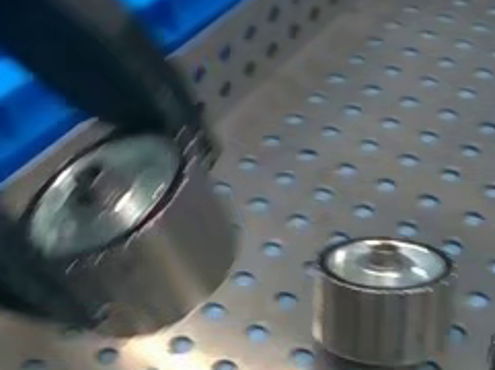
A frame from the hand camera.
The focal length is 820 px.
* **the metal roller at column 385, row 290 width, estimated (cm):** 3.6
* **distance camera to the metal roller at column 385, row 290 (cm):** 20.5
